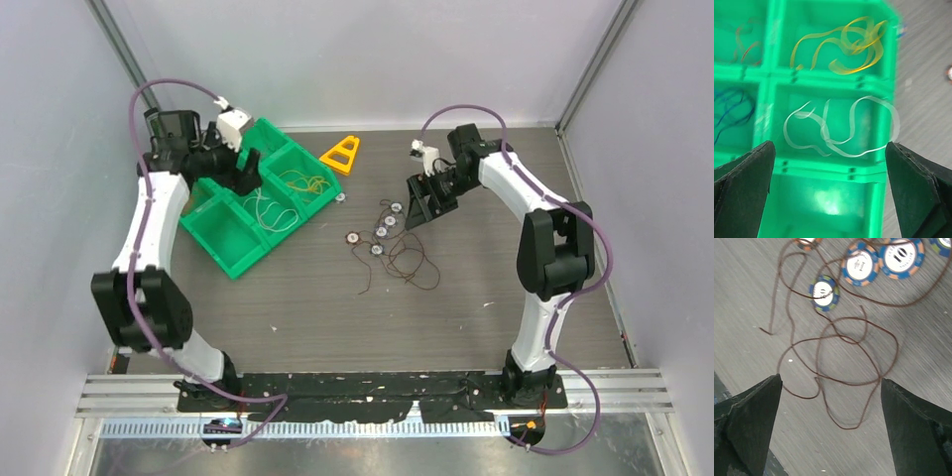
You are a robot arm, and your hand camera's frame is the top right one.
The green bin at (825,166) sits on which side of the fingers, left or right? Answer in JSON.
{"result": "left"}

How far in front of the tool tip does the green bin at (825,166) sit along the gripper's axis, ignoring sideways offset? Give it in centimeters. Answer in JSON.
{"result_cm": 5.3}

